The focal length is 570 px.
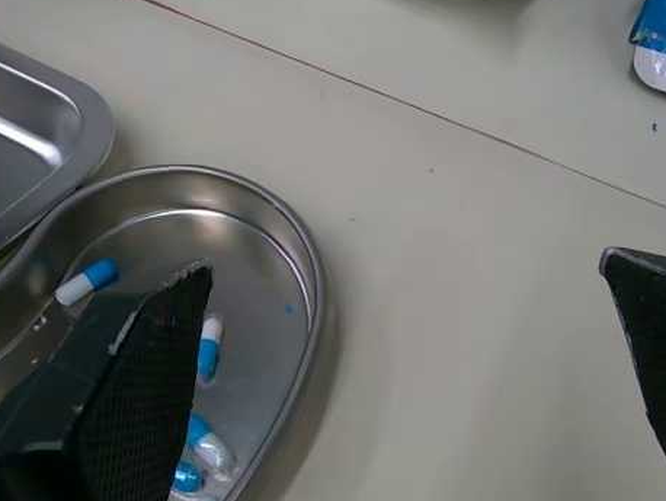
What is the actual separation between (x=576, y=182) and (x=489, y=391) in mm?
119

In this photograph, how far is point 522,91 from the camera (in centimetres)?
29.9

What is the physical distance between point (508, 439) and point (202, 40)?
0.25 m

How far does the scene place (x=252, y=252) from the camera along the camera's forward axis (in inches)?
8.38

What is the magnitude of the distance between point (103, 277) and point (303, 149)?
0.339 feet

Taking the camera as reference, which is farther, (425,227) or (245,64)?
(245,64)

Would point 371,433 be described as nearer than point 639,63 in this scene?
Yes

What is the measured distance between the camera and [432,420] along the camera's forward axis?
0.18 m

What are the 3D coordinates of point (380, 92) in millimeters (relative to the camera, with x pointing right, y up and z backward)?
(25, 82, -291)

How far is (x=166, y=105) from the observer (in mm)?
274

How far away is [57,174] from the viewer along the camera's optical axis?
217 mm

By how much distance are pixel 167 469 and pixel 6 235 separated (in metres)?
0.15

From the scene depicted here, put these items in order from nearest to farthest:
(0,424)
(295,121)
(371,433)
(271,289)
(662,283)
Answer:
(0,424) < (662,283) < (371,433) < (271,289) < (295,121)

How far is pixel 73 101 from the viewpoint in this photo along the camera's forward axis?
0.24 meters

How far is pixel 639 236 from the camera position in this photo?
0.24 m

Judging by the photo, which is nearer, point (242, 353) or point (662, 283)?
point (662, 283)

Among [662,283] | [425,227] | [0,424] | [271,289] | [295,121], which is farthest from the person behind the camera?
[295,121]

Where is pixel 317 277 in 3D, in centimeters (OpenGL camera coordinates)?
(-0.5, -0.9, -19.2)

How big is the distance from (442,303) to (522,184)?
0.08 metres

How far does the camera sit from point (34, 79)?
0.825 feet

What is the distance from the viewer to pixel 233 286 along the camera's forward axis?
209mm

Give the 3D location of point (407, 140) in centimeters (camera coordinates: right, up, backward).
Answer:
(3.6, 5.3, -26.8)

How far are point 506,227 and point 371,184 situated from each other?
6.1 centimetres
